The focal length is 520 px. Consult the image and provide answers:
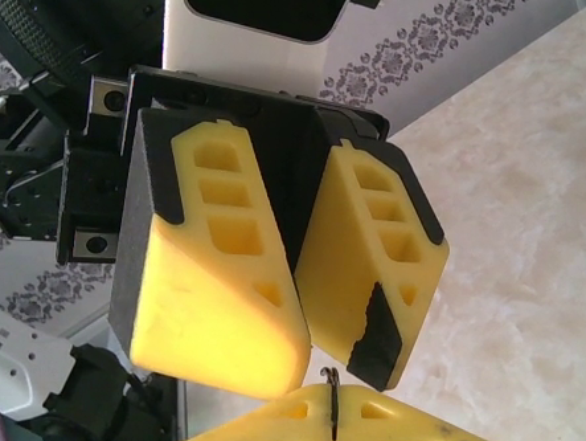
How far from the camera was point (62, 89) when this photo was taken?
0.708ft

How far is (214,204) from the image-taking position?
4.31 inches

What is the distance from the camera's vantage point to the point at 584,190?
477 mm

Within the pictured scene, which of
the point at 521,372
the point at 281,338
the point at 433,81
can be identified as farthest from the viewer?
the point at 433,81

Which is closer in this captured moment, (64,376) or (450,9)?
(64,376)

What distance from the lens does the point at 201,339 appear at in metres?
0.10

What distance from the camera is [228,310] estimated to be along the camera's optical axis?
0.10 meters

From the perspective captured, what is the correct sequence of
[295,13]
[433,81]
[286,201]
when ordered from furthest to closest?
[433,81] → [286,201] → [295,13]

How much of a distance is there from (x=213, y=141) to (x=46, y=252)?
0.74 m

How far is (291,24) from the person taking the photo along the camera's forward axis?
148 millimetres

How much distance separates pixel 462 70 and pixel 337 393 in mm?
748

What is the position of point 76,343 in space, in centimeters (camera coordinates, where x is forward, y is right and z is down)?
(81.4, -32.8, 18.7)

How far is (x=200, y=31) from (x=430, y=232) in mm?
84

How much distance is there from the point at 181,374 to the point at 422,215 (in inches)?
2.82

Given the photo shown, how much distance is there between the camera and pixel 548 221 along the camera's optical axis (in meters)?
0.48

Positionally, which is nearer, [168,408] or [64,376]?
[64,376]

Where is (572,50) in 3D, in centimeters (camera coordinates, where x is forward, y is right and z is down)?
(62.9, 35.4, -21.5)

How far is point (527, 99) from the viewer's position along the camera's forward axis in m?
0.61

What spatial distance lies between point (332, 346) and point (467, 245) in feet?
1.36

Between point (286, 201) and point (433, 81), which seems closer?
point (286, 201)

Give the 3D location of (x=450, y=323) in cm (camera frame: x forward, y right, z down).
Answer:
(46.2, 14.3, 9.3)

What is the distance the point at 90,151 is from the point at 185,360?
7.5 cm

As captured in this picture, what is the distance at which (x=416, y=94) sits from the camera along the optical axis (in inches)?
29.73
